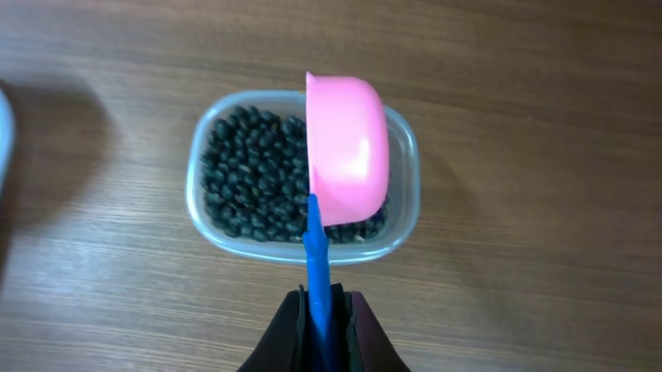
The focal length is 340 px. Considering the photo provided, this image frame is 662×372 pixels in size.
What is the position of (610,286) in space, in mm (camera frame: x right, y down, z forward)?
(264, 95, 309)

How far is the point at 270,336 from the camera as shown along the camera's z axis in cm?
6.7

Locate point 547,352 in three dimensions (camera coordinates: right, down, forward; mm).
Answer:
(193, 147, 290)

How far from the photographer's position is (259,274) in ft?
0.934

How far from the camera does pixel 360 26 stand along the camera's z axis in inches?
13.77

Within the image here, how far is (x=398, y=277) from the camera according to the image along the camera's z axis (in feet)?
0.965

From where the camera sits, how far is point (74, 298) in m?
0.268

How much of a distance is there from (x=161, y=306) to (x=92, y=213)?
10.0 cm

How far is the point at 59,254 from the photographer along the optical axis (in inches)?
10.81

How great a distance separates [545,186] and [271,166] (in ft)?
0.879

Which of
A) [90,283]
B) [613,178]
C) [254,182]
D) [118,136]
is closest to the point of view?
[254,182]

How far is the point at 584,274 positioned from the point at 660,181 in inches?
5.33

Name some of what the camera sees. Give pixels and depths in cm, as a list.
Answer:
- pink scoop (350,150): 12.7 cm

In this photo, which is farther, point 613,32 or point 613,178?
point 613,32

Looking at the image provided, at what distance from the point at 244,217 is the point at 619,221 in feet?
1.166

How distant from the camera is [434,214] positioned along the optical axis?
31.0 centimetres

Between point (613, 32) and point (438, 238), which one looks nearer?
point (438, 238)

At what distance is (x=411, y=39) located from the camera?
1.153 ft
